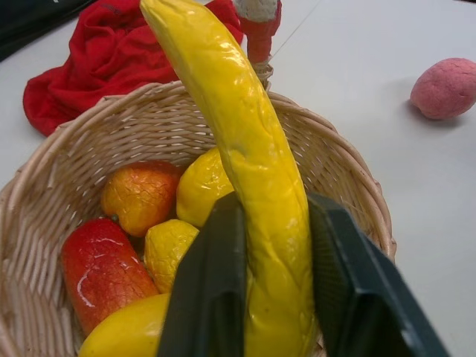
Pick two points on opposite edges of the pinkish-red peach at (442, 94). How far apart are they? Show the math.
True size ≈ 5.9 cm
Opposite edges: (442, 60), (442, 120)
Apparent size = 120 − 60 = 60 px
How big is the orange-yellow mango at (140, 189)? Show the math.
True size ≈ 5.4 cm
Opposite edges: (131, 234), (146, 162)
Apparent size = √((146 − 131)² + (234 − 162)²) = 74 px
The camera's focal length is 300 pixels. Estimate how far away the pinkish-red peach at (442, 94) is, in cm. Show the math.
Distance from the camera = focal length × true size / apparent size = 300 × 5.9 / 60 = 29.5 cm
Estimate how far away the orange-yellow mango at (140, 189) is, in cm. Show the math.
Distance from the camera = focal length × true size / apparent size = 300 × 5.4 / 74 = 21.9 cm
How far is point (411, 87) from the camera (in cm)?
34.3
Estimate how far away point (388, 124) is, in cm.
30.9
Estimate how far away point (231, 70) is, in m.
0.086
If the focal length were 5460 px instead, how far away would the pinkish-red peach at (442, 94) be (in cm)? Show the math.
Distance from the camera = focal length × true size / apparent size = 5460 × 5.9 / 60 = 536.9 cm
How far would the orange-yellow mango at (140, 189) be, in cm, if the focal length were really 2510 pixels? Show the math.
Distance from the camera = focal length × true size / apparent size = 2510 × 5.4 / 74 = 183.2 cm
